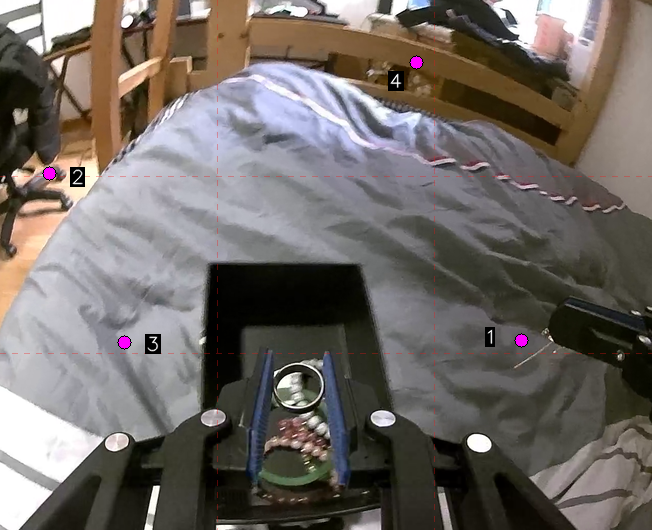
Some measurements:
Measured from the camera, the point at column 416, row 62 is 64.6cm away.
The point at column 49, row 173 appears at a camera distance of 106.6cm.
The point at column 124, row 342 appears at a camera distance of 20.5cm.
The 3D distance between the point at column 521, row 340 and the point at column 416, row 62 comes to 68.2cm.
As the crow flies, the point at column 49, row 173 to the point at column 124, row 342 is 158.6cm.
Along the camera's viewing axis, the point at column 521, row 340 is 30.4cm out.
